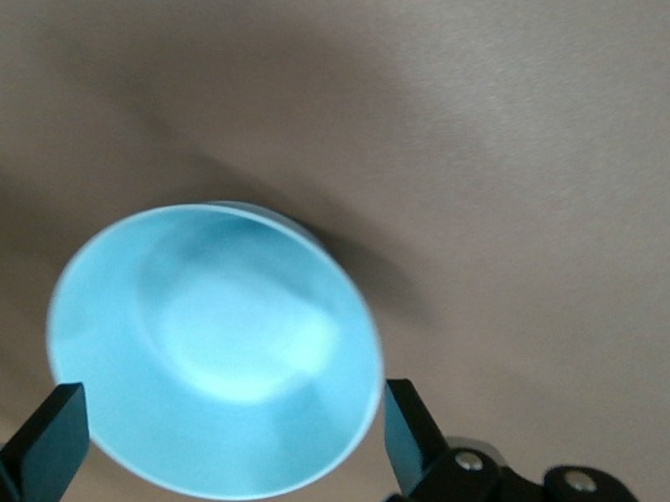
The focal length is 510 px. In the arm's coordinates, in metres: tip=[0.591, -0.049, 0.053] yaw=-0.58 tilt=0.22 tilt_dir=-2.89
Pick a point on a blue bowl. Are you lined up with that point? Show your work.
Blue bowl: pixel (216, 336)
Where the gripper would land: (260, 324)
Offset right in the picture ≈ -0.020 m
Offset up in the picture ≈ -0.008 m
Picture right, in the arm's axes = (cos(yaw), sin(yaw)) = (cos(-0.58), sin(-0.58)) = (0.836, -0.548)
Picture up, in the arm's axes = (-sin(yaw), cos(yaw)) = (0.548, 0.836)
Move = offset right × picture right + offset up × picture up = -0.020 × (0.836, -0.548) + (-0.008) × (0.548, 0.836) = (-0.021, 0.004) m
New position = tip + move = (0.591, -0.049) + (-0.021, 0.004) = (0.570, -0.045) m
Distance to move = √((-0.021)² + 0.004²) = 0.021 m
Lined up (within 0.02 m)? 0.021 ≥ 0.02, so no
